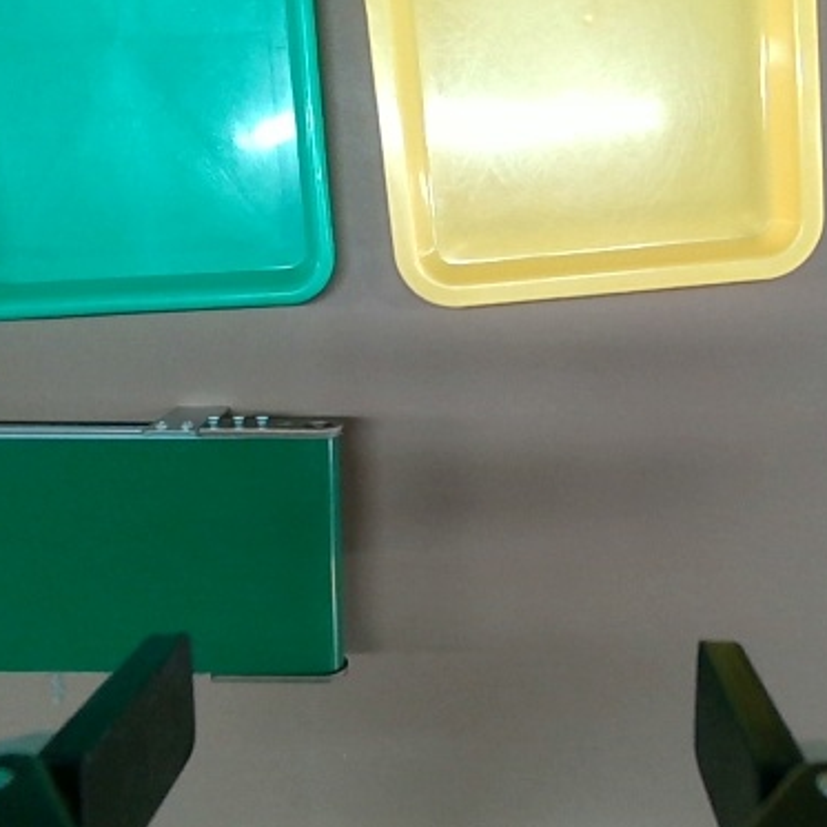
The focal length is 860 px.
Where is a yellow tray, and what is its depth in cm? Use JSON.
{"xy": [582, 45], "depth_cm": 53.2}
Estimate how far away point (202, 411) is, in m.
0.550
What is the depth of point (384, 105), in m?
0.516
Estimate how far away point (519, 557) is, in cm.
58.5
